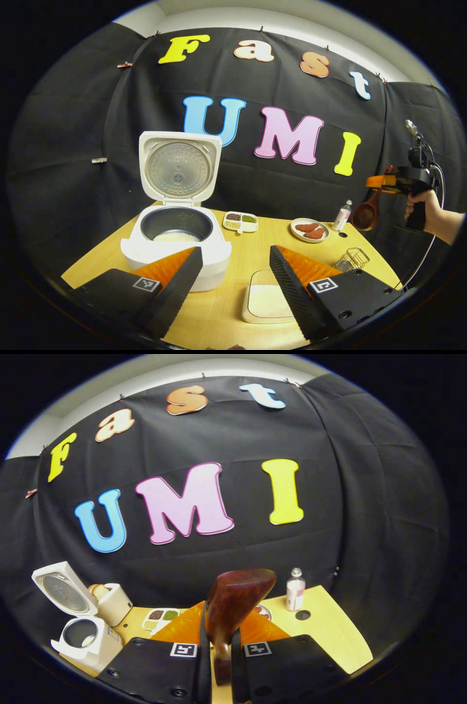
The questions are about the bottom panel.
Prompt: What is the depth value of the surface at 219,601?
(1) 39 mm
(2) 66 mm
Response: (2)

Prompt: What is the depth value of the glossy dark-brown wooden spoon at 233,602?
(1) 38 mm
(2) 65 mm
Response: (2)

Prompt: What is the depth value of the plate at 265,611?
(1) 479 mm
(2) 297 mm
Response: (1)

